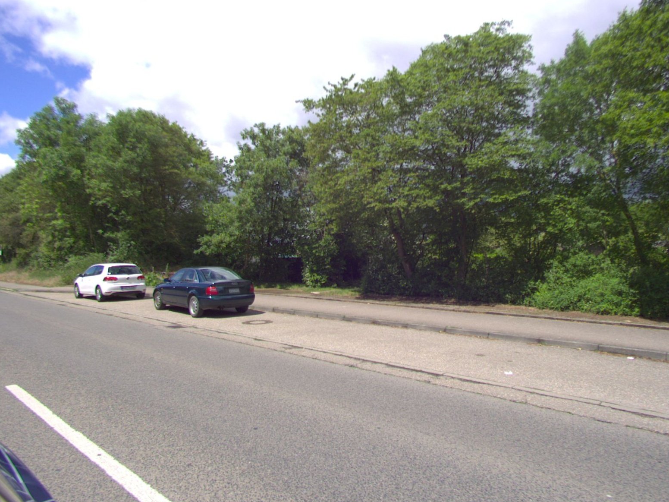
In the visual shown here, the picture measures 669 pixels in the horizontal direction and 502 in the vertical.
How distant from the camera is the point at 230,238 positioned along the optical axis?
28.4 m

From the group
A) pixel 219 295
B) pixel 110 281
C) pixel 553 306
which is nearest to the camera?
pixel 219 295

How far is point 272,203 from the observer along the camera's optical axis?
32.1 m

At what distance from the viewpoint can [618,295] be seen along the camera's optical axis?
587 inches

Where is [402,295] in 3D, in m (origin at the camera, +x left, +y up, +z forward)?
(-3.49, -2.18, 21.81)

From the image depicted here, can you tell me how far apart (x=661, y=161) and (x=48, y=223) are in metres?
33.7

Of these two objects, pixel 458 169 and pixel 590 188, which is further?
pixel 458 169

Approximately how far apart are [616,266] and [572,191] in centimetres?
389

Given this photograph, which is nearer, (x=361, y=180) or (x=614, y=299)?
(x=614, y=299)

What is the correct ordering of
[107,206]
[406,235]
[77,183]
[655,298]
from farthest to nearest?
[107,206] > [77,183] > [406,235] > [655,298]

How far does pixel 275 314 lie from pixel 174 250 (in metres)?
20.1

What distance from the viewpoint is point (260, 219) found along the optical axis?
26894 mm

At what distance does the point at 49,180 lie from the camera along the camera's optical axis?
1062 inches

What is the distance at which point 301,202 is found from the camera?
3405 cm

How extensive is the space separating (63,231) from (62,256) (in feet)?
5.50

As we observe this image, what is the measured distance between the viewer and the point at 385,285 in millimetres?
22735

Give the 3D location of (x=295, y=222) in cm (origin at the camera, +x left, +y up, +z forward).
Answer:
(258, 185, 2897)

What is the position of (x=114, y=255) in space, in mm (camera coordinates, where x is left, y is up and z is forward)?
(14213, -272, 28502)

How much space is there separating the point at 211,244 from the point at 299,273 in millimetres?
7923

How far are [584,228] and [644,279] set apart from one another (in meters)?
2.73

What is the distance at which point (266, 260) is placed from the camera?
1220 inches

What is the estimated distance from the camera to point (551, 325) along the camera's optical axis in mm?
9141

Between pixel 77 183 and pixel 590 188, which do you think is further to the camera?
pixel 77 183
